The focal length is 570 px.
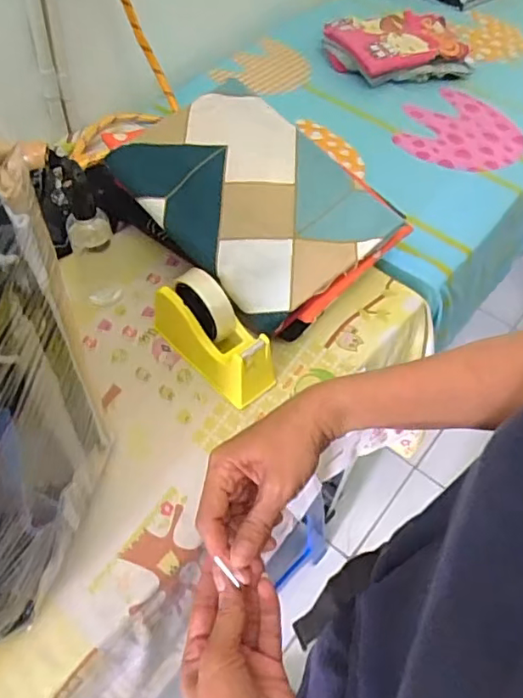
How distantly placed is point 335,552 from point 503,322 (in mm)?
1078

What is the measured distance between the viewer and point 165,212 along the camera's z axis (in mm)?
695

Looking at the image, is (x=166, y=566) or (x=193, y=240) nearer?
(x=166, y=566)

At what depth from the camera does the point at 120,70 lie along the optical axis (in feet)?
2.94

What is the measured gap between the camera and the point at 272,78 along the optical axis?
1.05m

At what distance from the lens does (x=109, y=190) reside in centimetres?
82.5

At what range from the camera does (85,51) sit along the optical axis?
0.85 meters

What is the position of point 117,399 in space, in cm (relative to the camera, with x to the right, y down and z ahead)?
(-16.5, 5.7, 63.7)

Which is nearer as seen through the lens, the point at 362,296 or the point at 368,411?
the point at 368,411

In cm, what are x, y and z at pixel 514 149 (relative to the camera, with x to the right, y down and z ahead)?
(42.3, -33.7, 98.4)

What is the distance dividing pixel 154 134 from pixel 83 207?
18.5 centimetres

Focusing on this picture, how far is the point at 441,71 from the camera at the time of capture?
3.593ft

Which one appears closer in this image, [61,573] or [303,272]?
[61,573]

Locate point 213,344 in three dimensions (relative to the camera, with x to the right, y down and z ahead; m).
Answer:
(-0.055, -0.006, 0.635)

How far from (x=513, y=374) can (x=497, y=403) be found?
0.02 m

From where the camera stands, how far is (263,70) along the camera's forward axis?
1.04 meters

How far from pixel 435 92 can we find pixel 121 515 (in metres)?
0.96

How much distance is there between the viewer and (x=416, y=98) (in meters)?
1.08

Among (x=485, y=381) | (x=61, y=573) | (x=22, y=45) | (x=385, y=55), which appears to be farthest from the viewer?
(x=385, y=55)

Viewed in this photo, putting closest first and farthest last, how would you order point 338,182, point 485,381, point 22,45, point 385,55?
point 485,381
point 338,182
point 22,45
point 385,55

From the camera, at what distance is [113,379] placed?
0.66 meters

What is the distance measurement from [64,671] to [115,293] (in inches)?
17.15

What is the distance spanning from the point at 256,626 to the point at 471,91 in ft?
3.46
